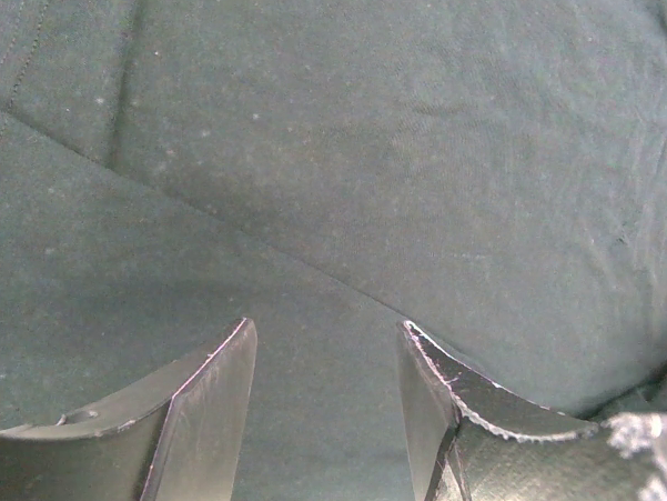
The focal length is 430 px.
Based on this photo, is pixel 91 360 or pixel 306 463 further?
pixel 306 463

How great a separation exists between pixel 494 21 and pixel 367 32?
81 millimetres

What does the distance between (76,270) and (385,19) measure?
17.8 centimetres

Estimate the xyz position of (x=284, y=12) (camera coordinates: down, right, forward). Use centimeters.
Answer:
(-10.2, -2.1, 18.7)

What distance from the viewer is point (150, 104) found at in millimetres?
173

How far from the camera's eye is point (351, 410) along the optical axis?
24.9cm

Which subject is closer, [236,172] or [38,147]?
[38,147]

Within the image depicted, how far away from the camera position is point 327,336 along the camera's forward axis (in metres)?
0.230

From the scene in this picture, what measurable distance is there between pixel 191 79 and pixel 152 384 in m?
0.133

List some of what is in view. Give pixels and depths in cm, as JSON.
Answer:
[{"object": "black t-shirt", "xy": [374, 152], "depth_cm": 22.0}]

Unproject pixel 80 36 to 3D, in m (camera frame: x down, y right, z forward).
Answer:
(-0.077, -0.091, 0.159)

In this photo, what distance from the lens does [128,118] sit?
0.562 ft

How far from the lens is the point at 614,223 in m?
0.317

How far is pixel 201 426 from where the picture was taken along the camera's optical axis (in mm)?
91

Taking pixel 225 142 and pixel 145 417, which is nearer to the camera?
pixel 145 417

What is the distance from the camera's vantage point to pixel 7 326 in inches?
6.66

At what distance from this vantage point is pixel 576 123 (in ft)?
0.911

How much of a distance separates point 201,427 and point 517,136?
24.2 centimetres
